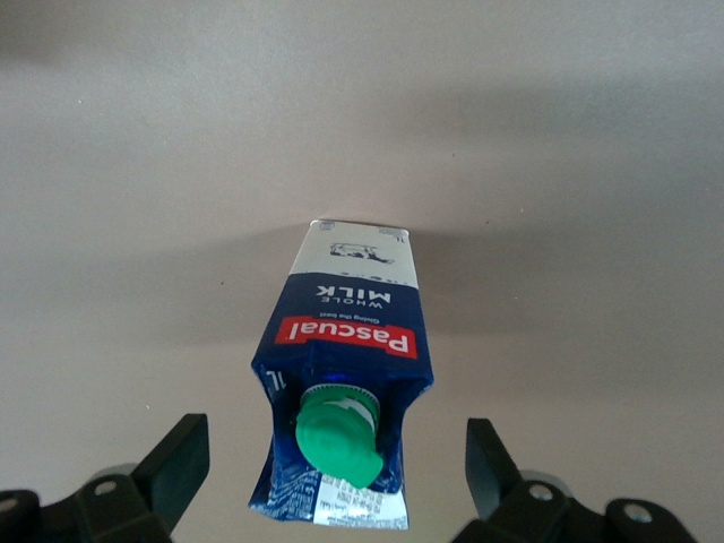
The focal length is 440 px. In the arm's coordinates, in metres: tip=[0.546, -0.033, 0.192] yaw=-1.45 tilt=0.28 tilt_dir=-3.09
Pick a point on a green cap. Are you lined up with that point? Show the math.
Green cap: at (337, 419)
Where the gripper would land: (338, 442)
Gap right in the image ≈ 0.002 m
Gap up in the image ≈ 0.013 m
Image right, in the arm's axes = (cos(yaw), sin(yaw)) = (cos(-1.45), sin(-1.45)) = (0.121, -0.993)
Image up, in the arm's axes = (-sin(yaw), cos(yaw)) = (0.993, 0.121)
Move = gap right × image right + gap up × image up = 0.002 × (0.121, -0.993) + 0.013 × (0.993, 0.121) = (0.013, 0.000) m
Target = tip + move = (0.546, -0.033) + (0.013, 0.000) = (0.559, -0.033) m
Length of the move = √(0.013² + 0.000²) = 0.013 m
Lined up (within 0.02 m)? 0.013 < 0.02, so yes
